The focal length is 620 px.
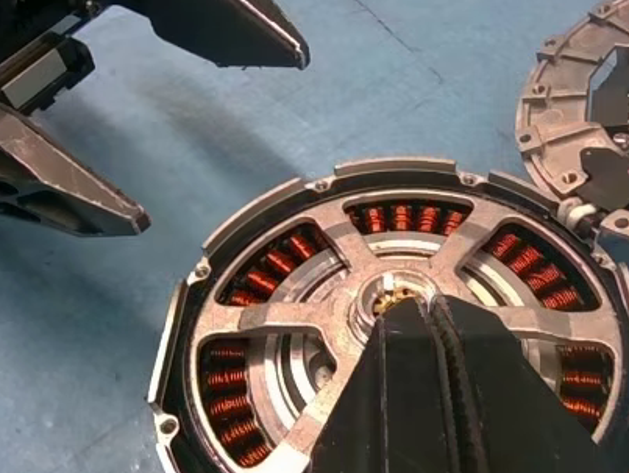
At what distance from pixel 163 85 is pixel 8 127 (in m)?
0.117

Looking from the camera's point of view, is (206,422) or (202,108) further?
(202,108)

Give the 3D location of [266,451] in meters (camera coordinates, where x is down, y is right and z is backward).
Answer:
(0.040, -0.009, -0.116)

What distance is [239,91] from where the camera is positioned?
0.226 metres

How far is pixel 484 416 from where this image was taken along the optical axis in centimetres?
6.6

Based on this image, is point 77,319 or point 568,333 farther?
point 77,319

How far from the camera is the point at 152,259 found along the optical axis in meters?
0.182

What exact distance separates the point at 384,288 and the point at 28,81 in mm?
111

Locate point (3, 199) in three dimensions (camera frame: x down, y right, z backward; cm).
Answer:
(-0.7, -6.2, -12.8)

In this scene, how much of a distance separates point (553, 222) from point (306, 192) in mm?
57

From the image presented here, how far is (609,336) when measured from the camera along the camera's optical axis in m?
0.116

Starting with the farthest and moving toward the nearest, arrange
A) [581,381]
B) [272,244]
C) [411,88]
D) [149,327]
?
[411,88], [149,327], [272,244], [581,381]

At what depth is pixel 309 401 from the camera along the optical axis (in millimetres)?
118

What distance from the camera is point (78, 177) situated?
120 millimetres

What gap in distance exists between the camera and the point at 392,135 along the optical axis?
20.3 centimetres

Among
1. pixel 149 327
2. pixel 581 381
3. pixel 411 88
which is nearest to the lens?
pixel 581 381

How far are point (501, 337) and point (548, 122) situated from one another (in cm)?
9.1

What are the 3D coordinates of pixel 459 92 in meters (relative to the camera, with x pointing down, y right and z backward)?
(-0.049, 0.050, -0.211)

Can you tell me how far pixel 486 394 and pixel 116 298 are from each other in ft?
0.422

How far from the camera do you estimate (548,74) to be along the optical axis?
16.2 centimetres

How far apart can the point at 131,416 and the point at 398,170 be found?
0.088m

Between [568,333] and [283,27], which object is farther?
[283,27]

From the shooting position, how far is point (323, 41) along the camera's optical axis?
0.786ft
